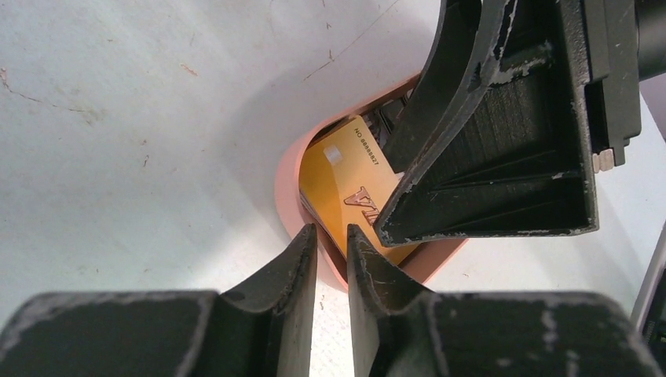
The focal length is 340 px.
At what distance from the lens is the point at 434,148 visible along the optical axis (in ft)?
0.395

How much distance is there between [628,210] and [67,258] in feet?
1.658

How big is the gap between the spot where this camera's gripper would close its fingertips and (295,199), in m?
0.021

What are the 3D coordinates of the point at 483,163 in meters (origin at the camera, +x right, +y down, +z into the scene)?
(0.054, -0.009, 0.122)

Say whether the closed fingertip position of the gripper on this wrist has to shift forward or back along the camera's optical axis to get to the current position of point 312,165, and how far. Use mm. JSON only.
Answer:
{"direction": "forward", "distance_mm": 31}

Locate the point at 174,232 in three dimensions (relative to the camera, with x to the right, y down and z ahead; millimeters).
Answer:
(-78, 21, 164)

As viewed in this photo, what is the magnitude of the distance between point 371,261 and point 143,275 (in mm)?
118

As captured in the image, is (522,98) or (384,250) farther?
(384,250)

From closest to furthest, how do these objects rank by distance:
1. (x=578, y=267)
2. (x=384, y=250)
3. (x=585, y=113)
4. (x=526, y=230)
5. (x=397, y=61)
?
(x=585, y=113) < (x=526, y=230) < (x=384, y=250) < (x=397, y=61) < (x=578, y=267)

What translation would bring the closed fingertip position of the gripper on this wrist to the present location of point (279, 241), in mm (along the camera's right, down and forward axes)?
(-29, 11, 38)

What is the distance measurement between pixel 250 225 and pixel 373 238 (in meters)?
0.068

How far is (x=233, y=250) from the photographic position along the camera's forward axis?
6.92 inches

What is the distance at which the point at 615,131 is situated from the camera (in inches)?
4.29

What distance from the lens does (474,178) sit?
124mm

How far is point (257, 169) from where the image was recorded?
7.34 inches

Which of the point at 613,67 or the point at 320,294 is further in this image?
the point at 320,294

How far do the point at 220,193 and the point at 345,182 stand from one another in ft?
0.221

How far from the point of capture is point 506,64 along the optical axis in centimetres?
9.6

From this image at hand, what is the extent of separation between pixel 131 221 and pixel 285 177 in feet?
0.243

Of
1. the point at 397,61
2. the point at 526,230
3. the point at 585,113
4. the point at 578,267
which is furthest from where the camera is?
the point at 578,267

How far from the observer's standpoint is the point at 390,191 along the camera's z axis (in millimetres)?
199

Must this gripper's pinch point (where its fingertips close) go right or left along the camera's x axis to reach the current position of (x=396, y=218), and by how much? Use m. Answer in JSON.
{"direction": "right", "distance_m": 0.027}

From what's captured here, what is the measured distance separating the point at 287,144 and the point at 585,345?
0.178 m

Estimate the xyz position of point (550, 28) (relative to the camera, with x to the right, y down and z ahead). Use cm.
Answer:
(5.8, -4.3, 9.0)

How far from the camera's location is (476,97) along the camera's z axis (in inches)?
4.13

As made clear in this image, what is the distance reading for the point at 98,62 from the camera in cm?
15.6
